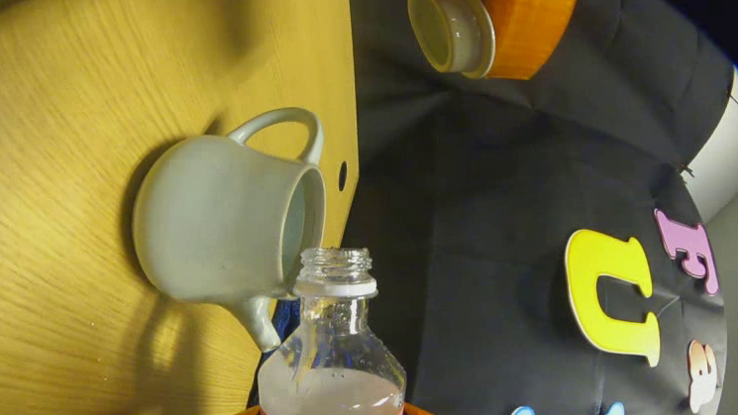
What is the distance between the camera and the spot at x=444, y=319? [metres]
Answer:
0.456 m
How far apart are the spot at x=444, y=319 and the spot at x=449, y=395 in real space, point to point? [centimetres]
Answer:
13.5 cm
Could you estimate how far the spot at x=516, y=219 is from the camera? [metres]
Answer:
0.572 m
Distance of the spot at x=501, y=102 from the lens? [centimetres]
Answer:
88.5 cm
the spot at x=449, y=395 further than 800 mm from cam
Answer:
no
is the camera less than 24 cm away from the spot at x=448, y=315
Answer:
no
